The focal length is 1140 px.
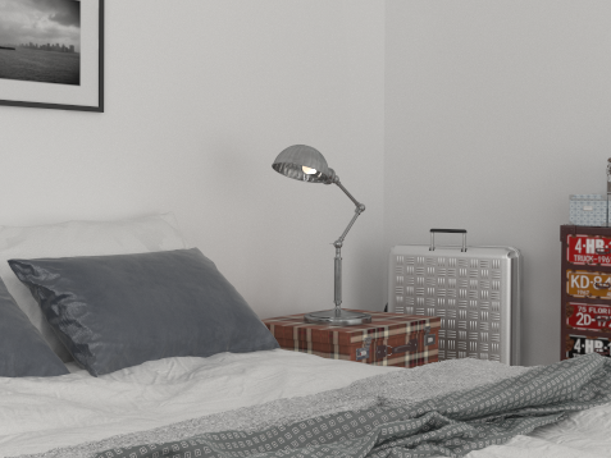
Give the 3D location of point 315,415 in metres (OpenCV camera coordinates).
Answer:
(0.02, 0.42, 2.56)

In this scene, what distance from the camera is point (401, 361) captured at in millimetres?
4497

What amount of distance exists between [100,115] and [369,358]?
136 cm

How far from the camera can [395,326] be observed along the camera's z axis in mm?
4443

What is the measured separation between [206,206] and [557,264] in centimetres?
162

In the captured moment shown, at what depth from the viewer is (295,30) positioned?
504cm

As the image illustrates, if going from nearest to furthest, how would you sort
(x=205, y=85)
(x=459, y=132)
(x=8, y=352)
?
1. (x=8, y=352)
2. (x=205, y=85)
3. (x=459, y=132)

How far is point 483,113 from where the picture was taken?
529 centimetres

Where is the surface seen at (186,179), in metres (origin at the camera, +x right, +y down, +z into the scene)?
(-0.47, -0.20, 4.51)

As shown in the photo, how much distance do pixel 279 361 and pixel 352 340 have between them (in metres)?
0.88

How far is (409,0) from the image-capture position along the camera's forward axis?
217 inches

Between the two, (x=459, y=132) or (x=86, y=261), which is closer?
(x=86, y=261)

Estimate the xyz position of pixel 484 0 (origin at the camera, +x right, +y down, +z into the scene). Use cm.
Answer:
(83, -106, 527)

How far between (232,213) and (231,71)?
59 cm

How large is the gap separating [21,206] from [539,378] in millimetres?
1850

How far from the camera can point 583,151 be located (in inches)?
197

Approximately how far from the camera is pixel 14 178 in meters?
3.84

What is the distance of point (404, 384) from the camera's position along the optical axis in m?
2.95

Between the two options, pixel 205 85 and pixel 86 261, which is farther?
pixel 205 85

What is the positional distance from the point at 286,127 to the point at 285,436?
9.15 feet

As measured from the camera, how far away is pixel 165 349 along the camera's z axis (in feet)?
11.3

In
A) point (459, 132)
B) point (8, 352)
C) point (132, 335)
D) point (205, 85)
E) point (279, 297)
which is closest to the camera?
point (8, 352)

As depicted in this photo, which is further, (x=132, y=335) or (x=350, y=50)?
(x=350, y=50)
